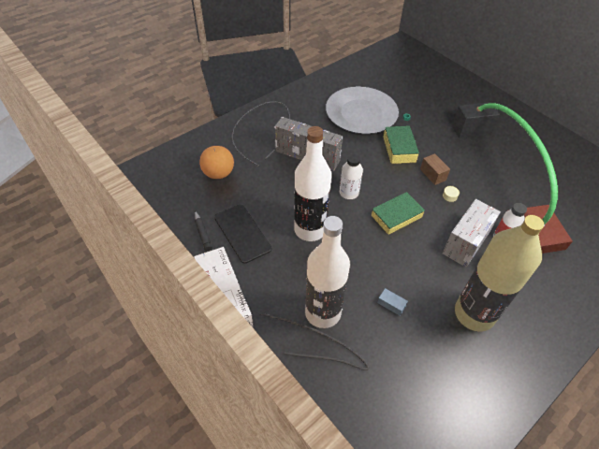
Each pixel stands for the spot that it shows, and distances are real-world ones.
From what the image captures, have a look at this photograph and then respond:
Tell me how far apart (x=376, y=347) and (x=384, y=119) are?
27.61 inches

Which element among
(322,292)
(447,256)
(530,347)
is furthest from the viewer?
(447,256)

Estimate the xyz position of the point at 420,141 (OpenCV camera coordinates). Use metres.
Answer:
(0.341, -0.233, 1.328)

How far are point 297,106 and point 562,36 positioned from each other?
74.7 centimetres

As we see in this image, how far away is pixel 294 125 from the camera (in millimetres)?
1224

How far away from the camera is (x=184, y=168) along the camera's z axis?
1248mm

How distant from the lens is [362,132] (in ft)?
4.336

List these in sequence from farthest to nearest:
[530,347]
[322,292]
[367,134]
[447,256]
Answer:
[367,134] > [447,256] > [530,347] > [322,292]

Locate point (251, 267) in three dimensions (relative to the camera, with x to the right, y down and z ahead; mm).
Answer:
(-107, 95, 1065)

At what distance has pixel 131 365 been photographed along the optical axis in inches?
69.83

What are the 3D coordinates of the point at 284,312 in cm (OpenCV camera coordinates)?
(-3.0, 18.5, 99.6)

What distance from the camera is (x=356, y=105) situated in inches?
55.72

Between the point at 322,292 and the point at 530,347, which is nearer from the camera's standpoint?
the point at 322,292

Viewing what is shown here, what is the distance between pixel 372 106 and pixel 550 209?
607mm

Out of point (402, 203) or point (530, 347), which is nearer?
point (530, 347)

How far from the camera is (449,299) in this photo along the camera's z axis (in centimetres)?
101.9

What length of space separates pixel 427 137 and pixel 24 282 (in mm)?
1688

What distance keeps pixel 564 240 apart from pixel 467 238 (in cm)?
25.3

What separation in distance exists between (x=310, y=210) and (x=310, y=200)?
1.33 inches

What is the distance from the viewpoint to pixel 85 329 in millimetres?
1859

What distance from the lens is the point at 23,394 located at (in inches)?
67.20

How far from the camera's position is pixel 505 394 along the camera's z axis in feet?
2.935
